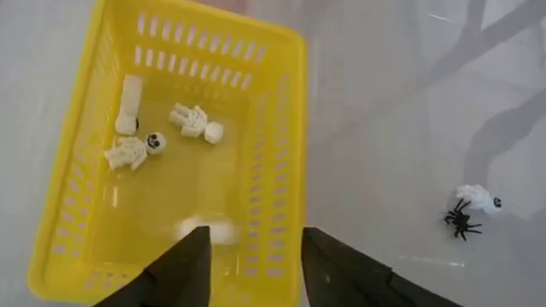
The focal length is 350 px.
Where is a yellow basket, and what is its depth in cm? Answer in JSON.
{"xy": [217, 60], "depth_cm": 21.4}
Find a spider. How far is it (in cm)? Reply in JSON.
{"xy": [455, 216], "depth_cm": 26.4}
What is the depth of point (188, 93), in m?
0.226
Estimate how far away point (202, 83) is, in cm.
22.8
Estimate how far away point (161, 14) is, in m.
0.185
